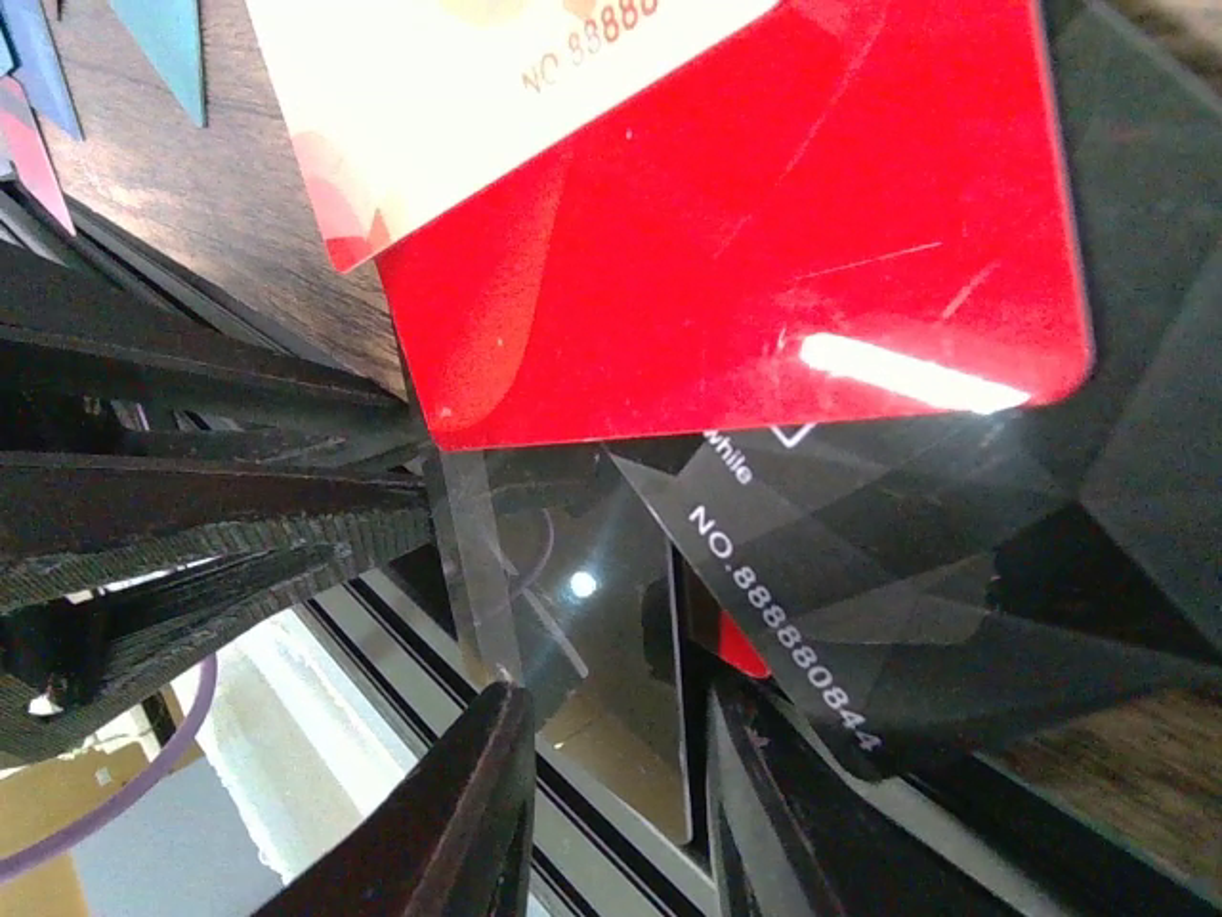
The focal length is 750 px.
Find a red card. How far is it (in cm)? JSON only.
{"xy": [812, 230], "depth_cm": 5.5}
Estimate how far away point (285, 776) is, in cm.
35.1
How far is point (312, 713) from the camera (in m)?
0.24
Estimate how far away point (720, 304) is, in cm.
6.3
